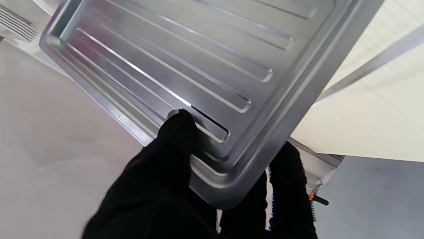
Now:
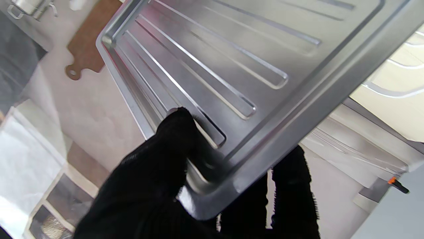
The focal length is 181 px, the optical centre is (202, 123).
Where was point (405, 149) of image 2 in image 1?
[316, 163]
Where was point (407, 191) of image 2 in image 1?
[327, 202]
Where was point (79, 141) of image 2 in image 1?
out of view
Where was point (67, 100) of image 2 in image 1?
out of view
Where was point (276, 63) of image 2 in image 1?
moved
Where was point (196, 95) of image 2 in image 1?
moved
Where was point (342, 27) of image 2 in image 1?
moved
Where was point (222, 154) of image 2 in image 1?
moved
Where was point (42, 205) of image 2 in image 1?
out of view
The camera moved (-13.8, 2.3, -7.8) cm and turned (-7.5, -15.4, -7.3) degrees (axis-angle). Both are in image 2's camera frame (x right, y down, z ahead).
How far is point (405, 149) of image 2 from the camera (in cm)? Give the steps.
Match in image 1: (316, 163)
Lens distortion: too large to triangulate
Depth ≈ 49.6 cm
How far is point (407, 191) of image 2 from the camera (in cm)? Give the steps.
Match in image 1: (327, 202)
Lens distortion: too large to triangulate
Depth ≈ 50.6 cm
